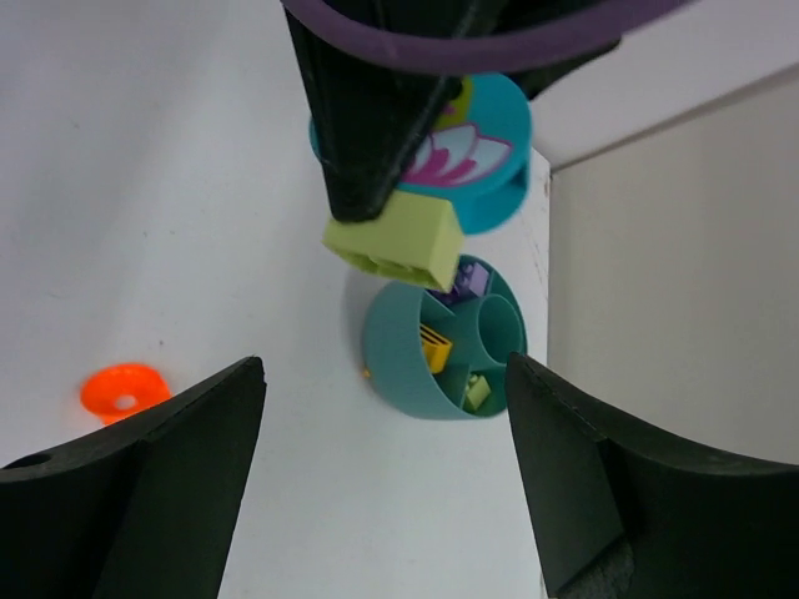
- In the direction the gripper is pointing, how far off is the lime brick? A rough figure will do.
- Estimated 1 cm.
